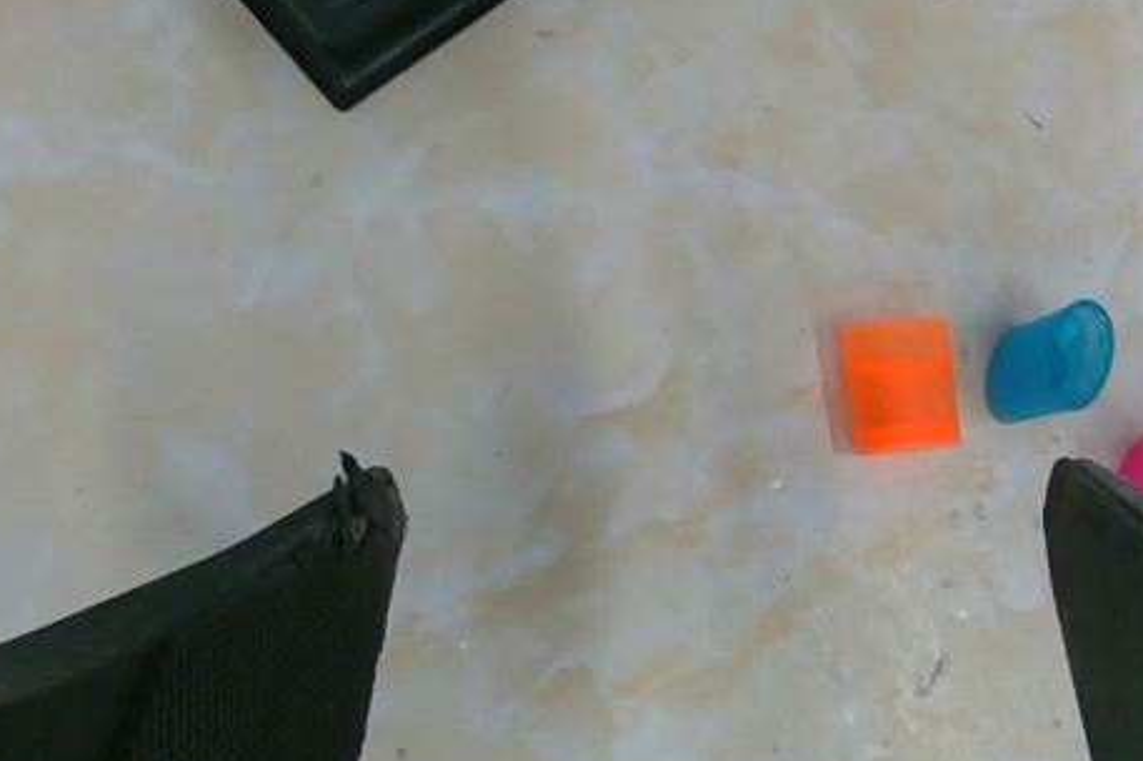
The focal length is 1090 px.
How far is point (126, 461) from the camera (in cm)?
21.9
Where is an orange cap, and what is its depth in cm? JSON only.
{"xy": [901, 349], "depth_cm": 25.2}
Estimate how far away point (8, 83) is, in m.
0.23
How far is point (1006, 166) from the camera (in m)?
0.28
